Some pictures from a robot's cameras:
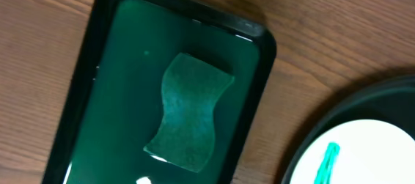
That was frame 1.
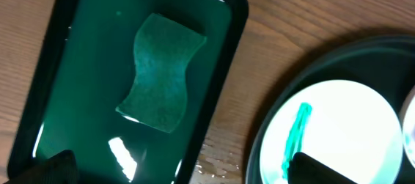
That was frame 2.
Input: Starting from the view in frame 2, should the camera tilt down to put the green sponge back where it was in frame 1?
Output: no
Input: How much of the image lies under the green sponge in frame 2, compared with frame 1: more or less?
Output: more
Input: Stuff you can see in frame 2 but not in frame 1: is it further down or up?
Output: down
